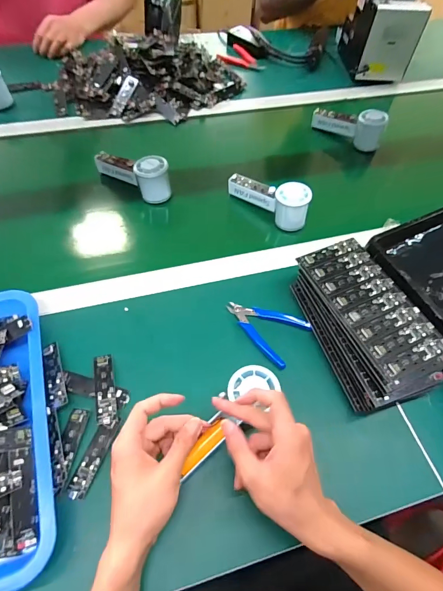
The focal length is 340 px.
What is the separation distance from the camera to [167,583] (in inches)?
12.32

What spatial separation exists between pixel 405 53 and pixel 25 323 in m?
1.025

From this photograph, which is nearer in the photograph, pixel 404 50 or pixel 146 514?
pixel 146 514

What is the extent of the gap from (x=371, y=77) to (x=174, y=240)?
0.668 m

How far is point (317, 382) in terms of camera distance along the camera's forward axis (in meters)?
0.444

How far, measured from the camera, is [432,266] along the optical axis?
50.2 cm

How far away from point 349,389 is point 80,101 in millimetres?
789

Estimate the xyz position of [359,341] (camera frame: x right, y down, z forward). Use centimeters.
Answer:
(16.6, 5.6, 40.6)

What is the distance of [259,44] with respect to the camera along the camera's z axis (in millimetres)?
945

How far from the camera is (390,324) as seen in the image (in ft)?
1.377

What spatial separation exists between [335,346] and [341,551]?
0.738 feet

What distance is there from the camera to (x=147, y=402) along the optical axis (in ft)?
1.094

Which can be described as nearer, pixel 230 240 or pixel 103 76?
pixel 230 240

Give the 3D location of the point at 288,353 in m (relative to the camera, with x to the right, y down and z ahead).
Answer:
(0.093, 0.081, 0.469)

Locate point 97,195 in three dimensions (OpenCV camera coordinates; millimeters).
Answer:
(-429, -342, 1212)

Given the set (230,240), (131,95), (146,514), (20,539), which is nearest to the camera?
(146,514)

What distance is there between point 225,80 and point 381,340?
0.748m

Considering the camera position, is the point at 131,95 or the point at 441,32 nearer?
the point at 131,95

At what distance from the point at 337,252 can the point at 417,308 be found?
0.126 metres

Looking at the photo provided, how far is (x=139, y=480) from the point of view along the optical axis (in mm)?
294

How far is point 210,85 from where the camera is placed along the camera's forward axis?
828mm

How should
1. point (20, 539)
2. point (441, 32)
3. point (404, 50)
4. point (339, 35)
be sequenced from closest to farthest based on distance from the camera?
point (20, 539)
point (404, 50)
point (339, 35)
point (441, 32)

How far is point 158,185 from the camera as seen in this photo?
0.612 m
